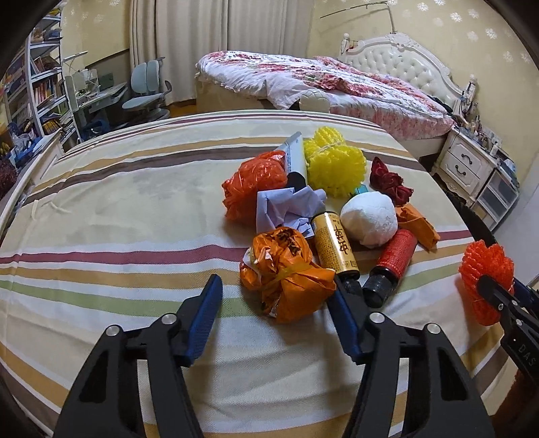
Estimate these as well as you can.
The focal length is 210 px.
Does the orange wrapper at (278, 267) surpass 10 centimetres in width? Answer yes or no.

No.

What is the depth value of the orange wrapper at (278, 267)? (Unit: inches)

That's 4.1 inches.

